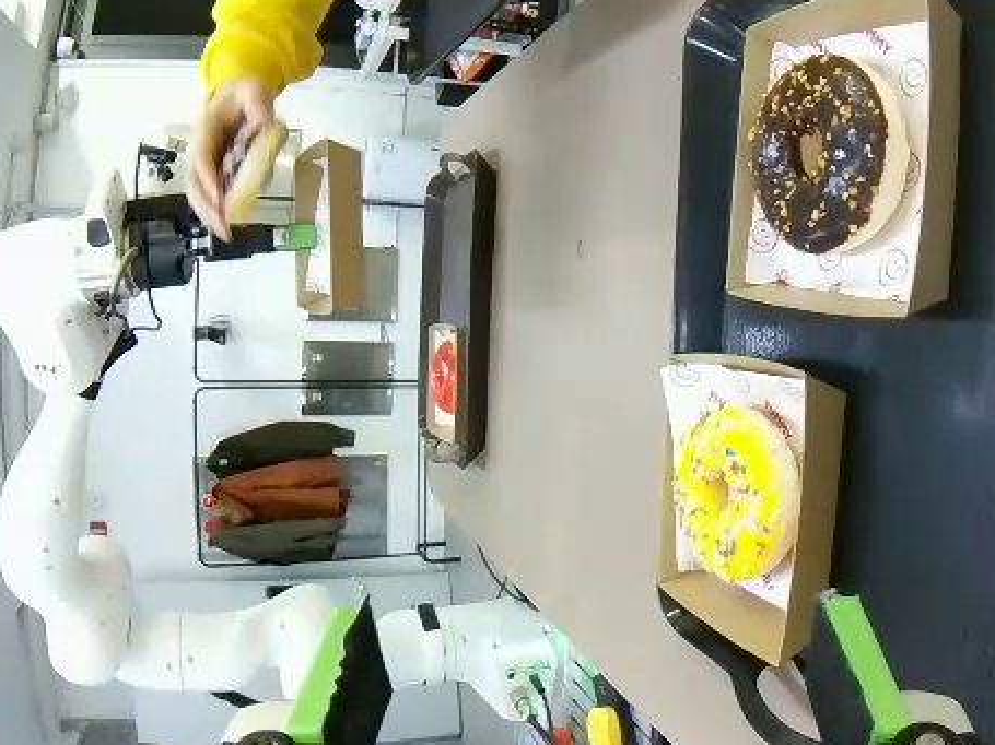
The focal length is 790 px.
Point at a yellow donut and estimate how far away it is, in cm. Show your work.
Location: (738, 466)
Opposite edges: (736, 407), (736, 580)
Span in pixels = 580 - 407 = 173 px
Actual span ≈ 9.1 cm
Distance = focal length · actual span / span in pixels = 790 · 9.1 / 173 = 41.6 cm
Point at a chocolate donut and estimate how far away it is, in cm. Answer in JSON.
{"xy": [829, 199], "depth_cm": 33.5}
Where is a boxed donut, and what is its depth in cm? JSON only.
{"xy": [849, 75], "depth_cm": 31.6}
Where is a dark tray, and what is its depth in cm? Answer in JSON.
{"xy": [976, 396], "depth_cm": 29.7}
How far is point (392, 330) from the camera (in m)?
4.457
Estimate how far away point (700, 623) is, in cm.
45.5
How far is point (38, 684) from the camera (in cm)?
339.6
